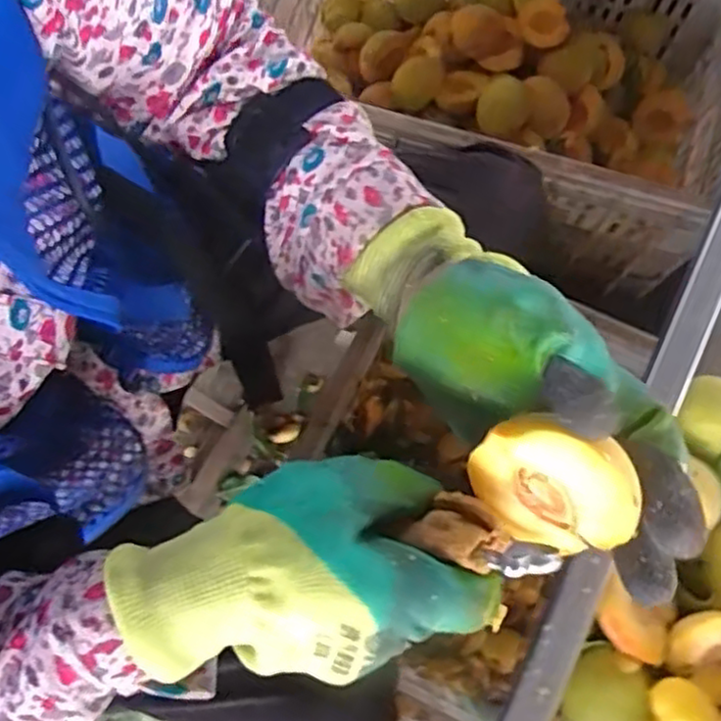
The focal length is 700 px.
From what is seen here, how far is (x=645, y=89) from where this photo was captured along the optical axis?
880 millimetres

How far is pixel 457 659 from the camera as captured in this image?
640 mm

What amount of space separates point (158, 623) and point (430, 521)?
0.369 ft

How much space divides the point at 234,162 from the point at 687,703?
374mm

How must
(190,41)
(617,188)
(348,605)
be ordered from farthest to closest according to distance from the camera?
(617,188)
(190,41)
(348,605)

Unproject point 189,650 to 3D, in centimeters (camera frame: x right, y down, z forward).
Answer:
(-6.7, 11.5, 27.5)

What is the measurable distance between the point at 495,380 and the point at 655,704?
22.6 cm

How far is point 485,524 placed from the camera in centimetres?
28.1

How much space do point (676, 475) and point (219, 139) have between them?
0.266m

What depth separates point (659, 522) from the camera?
266mm

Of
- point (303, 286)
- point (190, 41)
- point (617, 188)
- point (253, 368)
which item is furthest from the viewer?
point (617, 188)

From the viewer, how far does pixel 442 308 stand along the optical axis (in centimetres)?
28.9

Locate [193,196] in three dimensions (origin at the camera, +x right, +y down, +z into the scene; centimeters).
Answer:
(-9.3, -9.2, 39.0)

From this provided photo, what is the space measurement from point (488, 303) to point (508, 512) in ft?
0.298

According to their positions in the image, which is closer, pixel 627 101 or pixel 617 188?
pixel 617 188

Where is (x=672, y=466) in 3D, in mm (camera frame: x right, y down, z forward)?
(121, 41, 271)

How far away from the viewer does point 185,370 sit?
17.80 inches

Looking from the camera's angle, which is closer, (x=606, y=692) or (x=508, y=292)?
(x=508, y=292)

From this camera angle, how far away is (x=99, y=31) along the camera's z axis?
0.295 meters

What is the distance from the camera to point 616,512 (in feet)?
0.866

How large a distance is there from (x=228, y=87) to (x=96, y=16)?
73 mm

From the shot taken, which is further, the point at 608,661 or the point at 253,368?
the point at 253,368

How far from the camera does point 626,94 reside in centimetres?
89.4
